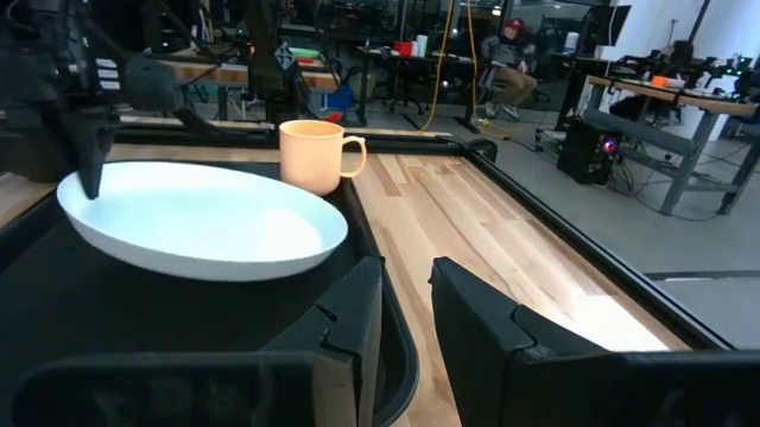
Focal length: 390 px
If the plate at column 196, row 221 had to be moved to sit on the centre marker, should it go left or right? right
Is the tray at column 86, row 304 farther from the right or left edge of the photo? right
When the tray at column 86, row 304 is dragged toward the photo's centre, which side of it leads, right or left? right
